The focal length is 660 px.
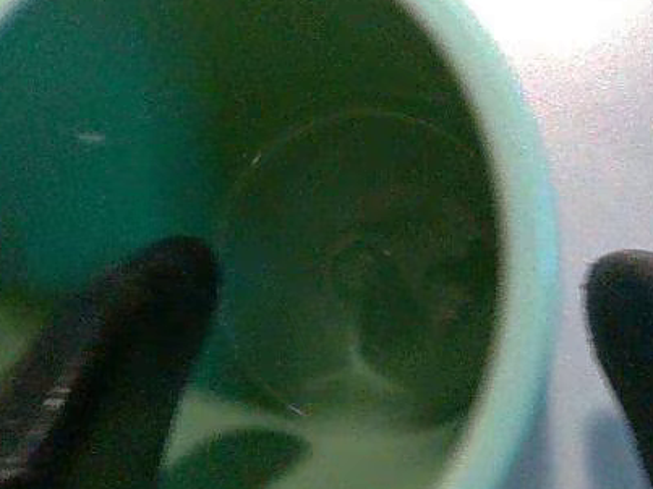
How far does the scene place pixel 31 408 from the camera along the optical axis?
64 millimetres

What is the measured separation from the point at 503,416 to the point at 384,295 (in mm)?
64

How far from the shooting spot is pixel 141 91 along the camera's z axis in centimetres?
10.7

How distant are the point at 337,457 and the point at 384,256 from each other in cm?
3.9

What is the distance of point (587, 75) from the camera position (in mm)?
138

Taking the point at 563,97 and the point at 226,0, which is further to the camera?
the point at 563,97

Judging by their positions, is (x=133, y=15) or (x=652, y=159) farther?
(x=652, y=159)

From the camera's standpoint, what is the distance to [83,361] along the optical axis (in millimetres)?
68

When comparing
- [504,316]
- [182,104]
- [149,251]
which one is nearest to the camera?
[504,316]

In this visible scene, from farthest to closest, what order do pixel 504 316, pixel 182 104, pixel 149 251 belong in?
pixel 182 104 → pixel 149 251 → pixel 504 316

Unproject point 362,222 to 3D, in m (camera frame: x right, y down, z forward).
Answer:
(0.007, -0.004, 0.133)

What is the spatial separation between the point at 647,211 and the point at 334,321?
0.218 feet

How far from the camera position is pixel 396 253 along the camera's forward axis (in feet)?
0.430

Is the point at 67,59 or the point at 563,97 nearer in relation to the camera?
the point at 67,59

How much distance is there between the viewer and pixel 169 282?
0.088 m

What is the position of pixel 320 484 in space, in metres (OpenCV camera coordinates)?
(-0.001, 0.040, 0.112)

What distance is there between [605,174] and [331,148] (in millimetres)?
57

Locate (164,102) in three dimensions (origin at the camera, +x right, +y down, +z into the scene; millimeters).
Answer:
(-27, -24, 112)

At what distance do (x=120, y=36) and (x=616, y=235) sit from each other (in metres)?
0.099

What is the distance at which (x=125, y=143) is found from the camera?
11.3 centimetres

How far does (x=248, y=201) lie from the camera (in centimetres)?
14.1

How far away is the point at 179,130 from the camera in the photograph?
0.391ft
